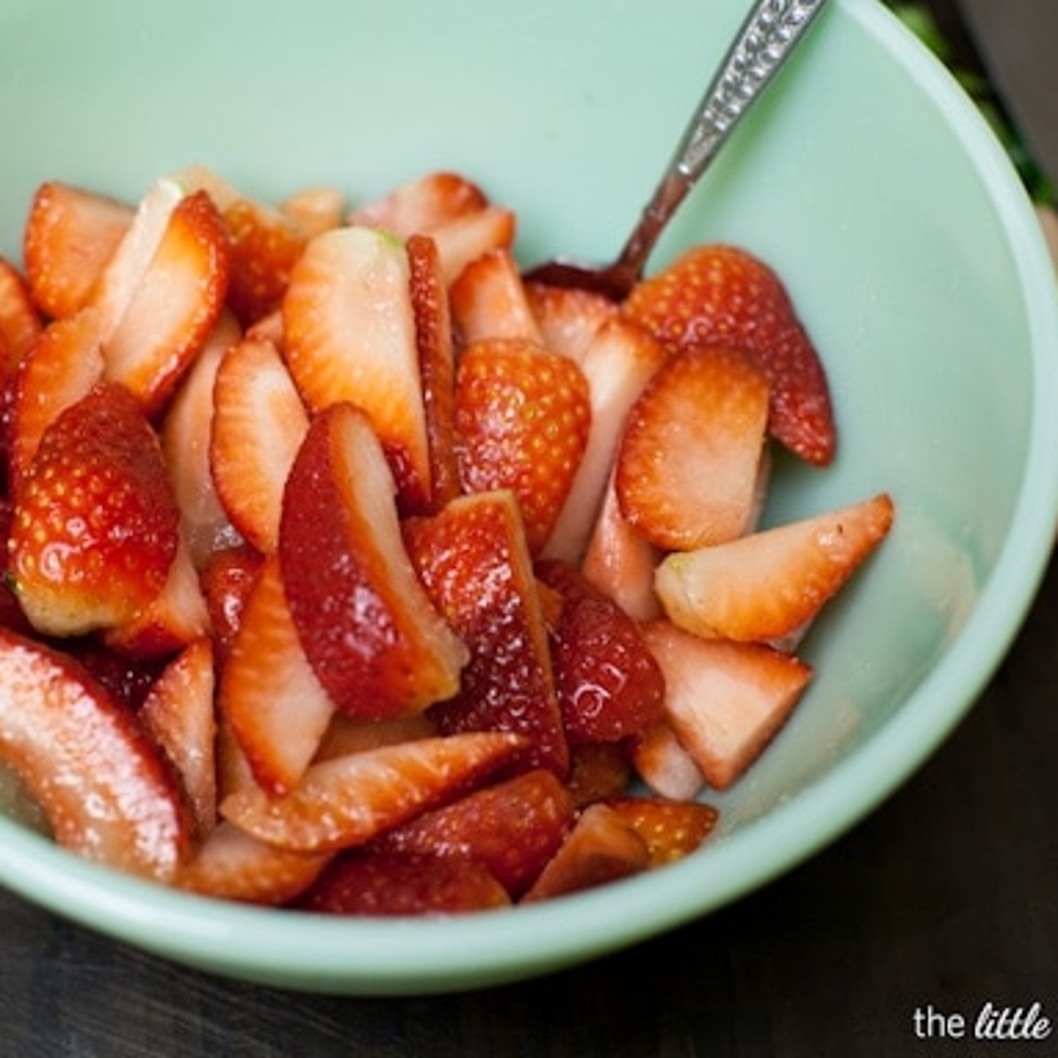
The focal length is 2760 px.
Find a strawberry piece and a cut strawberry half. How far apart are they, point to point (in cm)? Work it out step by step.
Strawberry piece: at (360, 575), depth ≈ 32.4 cm
Cut strawberry half: at (48, 736), depth ≈ 32.7 cm
Gap in the image plane ≈ 4.2 cm
Depth gap = 32.7 − 32.4 = 0.3 cm
Distance = √(gap in the image plane² + depth gap²) = √(4.2² + 0.3²) = 4.2 cm
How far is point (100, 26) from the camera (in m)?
0.384
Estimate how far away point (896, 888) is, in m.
0.378
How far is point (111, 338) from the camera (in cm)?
37.0
